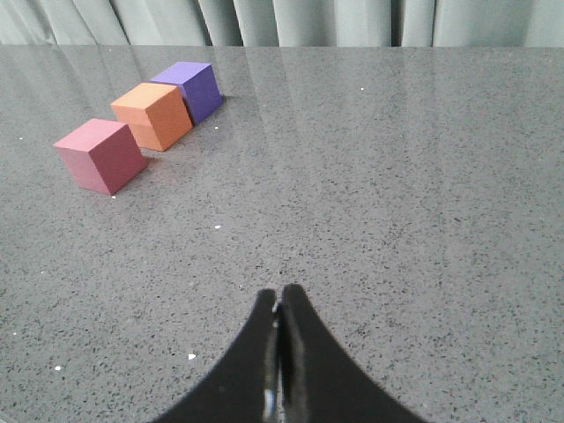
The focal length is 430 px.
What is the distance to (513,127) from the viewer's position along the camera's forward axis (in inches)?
17.64

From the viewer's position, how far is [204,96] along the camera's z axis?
1.918 ft

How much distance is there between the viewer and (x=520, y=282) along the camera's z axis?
0.307 m

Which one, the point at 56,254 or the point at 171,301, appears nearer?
the point at 171,301

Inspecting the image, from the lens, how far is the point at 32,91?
2.654 feet

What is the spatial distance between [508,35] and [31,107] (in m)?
0.754

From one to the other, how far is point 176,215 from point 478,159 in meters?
0.299

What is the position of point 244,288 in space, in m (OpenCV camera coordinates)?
(-0.028, 0.070, 0.348)

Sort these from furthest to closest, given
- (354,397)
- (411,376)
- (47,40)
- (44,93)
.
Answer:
(47,40)
(44,93)
(411,376)
(354,397)

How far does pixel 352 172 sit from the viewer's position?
0.440 metres

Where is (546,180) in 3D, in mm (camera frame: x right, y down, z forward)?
(232, -18, 380)

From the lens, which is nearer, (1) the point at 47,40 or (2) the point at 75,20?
(2) the point at 75,20

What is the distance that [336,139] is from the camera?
49.3 cm

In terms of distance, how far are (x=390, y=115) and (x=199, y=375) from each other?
357mm

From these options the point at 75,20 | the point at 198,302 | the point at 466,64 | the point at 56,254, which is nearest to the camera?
the point at 198,302

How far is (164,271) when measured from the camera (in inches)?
14.97

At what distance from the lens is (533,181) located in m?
0.382

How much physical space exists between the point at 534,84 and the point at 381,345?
1.274 ft

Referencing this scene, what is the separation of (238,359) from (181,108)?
0.509 metres

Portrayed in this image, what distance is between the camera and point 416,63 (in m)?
0.602

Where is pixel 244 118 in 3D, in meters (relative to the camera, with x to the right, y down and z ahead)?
(-0.046, -0.110, 0.574)

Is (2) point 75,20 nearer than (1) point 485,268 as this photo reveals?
No

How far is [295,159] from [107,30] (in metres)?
0.663
